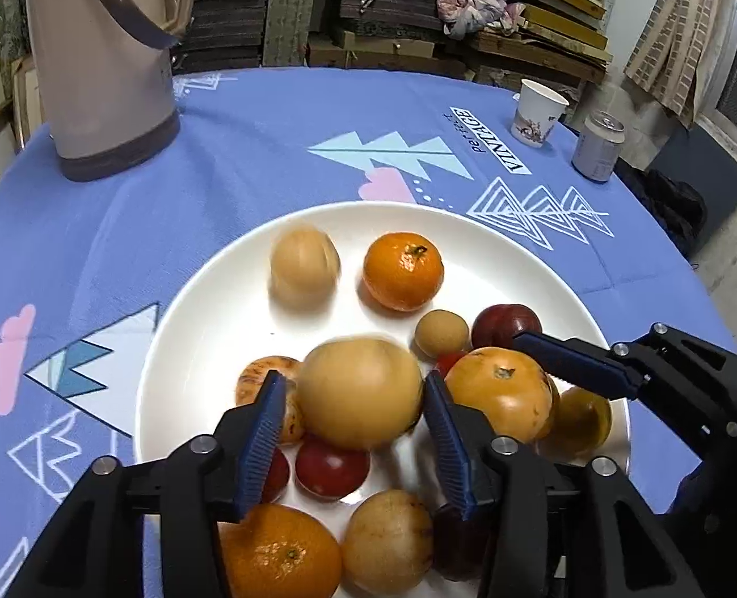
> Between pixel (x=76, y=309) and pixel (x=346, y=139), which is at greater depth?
Pixel (x=346, y=139)
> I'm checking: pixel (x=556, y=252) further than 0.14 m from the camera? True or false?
True
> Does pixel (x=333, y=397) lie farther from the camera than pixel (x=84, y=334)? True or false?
False
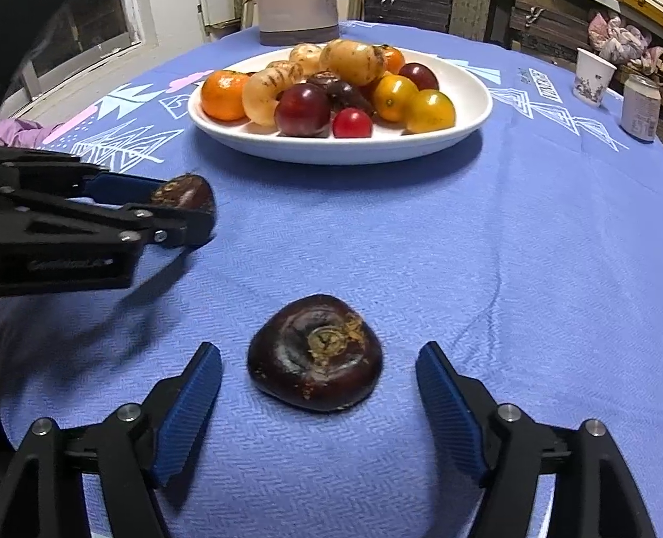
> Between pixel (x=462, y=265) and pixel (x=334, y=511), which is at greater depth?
Pixel (x=462, y=265)
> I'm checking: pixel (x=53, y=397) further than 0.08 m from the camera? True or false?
True
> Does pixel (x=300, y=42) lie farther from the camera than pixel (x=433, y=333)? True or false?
True
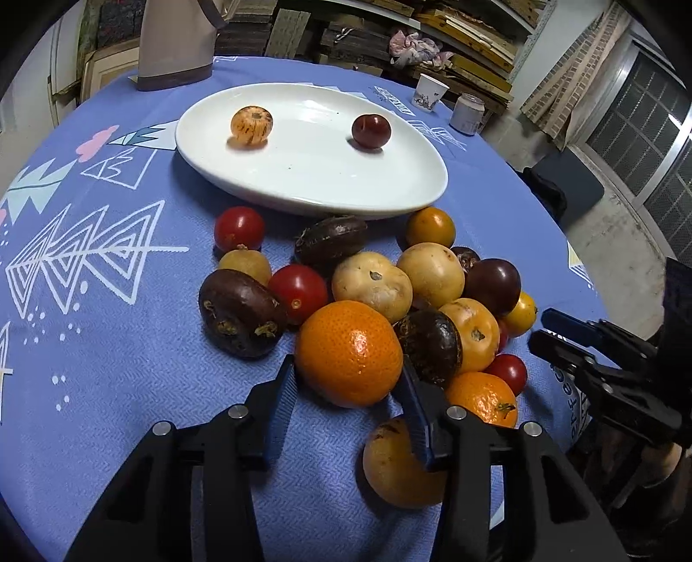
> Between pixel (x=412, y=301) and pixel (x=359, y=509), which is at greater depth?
Pixel (x=412, y=301)
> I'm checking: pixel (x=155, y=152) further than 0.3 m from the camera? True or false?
False
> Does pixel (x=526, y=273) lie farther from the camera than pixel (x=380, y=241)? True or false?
True
